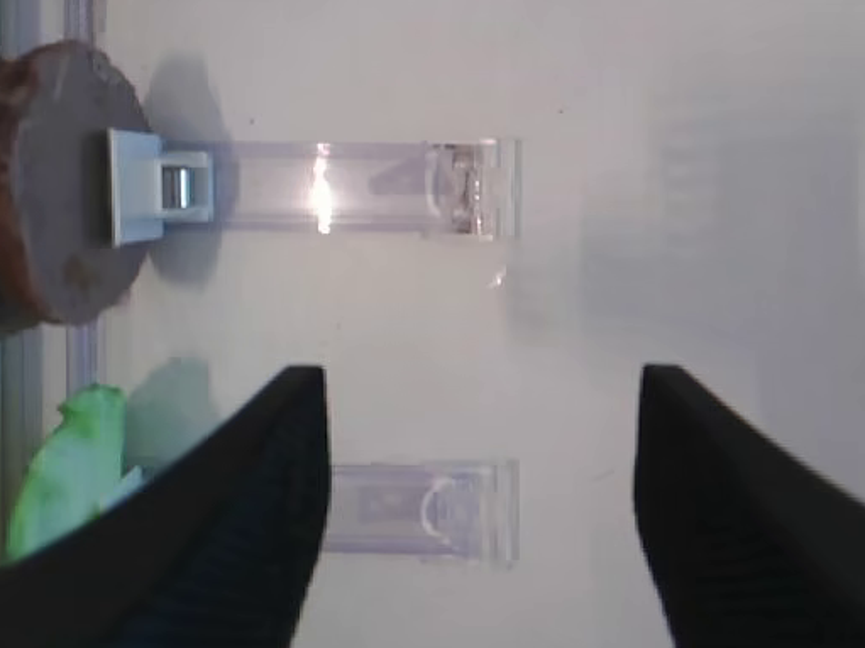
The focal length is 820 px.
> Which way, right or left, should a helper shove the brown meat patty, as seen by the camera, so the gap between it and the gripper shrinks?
right
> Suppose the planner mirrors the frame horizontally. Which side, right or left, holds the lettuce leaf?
right
